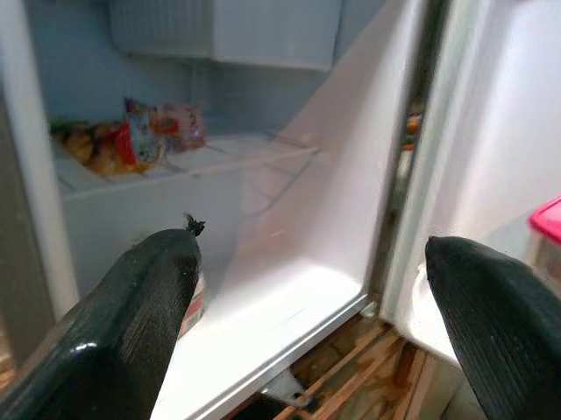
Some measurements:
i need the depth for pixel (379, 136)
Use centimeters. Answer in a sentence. The distance from the camera to pixel (379, 136) is 42.0 cm.
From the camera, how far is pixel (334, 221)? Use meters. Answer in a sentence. Pixel (334, 221) appears at a camera distance of 0.490 m.
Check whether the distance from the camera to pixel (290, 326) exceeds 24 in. no
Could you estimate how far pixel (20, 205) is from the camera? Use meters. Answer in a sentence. Pixel (20, 205) sits 0.171 m from the camera.
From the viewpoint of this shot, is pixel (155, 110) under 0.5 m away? yes
